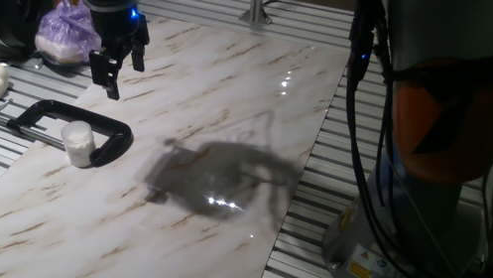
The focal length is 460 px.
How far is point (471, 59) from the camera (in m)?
0.45
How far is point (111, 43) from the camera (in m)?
0.73
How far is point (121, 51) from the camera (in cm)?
75.2
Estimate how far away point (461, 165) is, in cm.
48.6
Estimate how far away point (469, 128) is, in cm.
46.7
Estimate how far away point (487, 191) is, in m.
0.51
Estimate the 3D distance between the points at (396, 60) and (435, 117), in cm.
7.5
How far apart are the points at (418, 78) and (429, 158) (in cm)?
8.8
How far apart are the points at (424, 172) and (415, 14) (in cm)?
17.0
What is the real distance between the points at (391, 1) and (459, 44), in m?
0.08
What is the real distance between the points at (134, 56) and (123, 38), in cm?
8.2
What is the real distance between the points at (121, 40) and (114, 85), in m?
0.08
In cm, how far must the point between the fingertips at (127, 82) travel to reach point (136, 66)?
4.3
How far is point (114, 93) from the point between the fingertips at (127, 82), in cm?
5.2
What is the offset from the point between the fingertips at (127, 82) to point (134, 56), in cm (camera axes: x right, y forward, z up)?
1.2, 0.5, 5.0
